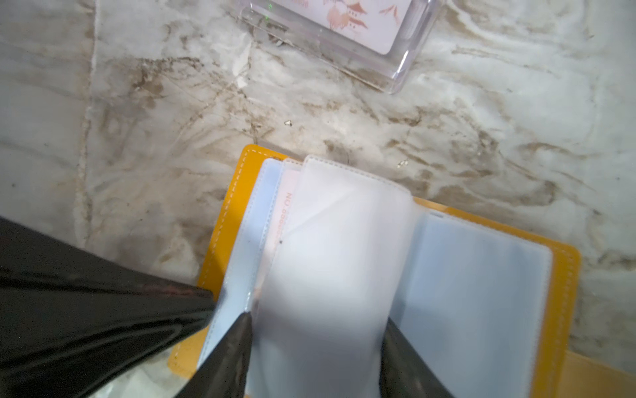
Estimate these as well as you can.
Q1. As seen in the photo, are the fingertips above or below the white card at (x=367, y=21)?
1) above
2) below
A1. 2) below

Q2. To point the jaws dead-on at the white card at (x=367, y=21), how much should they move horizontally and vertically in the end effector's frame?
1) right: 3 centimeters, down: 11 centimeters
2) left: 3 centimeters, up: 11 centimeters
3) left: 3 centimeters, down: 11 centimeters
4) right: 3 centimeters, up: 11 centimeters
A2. 4) right: 3 centimeters, up: 11 centimeters

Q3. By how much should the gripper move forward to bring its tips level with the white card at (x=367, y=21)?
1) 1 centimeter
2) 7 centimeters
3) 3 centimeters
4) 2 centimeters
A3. 2) 7 centimeters

